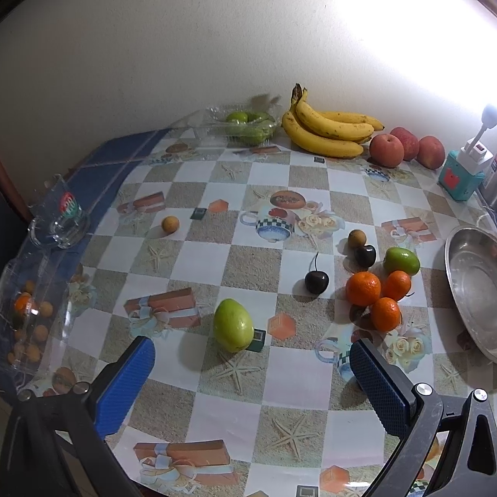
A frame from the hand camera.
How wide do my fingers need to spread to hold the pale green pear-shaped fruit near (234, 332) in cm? 4.0cm
